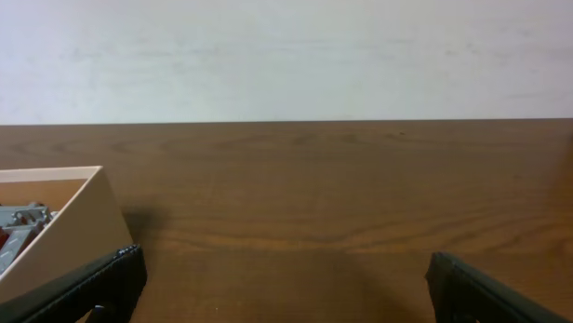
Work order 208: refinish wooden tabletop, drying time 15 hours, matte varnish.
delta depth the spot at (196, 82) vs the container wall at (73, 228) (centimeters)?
Approximately 34.5 cm.
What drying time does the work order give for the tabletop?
15 hours
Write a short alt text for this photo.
A mostly bare brown wooden surface against a pale wall, with part of an open box at the left.
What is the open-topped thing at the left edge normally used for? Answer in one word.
Storage
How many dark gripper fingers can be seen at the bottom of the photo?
Two dark gripper fingers can be seen.
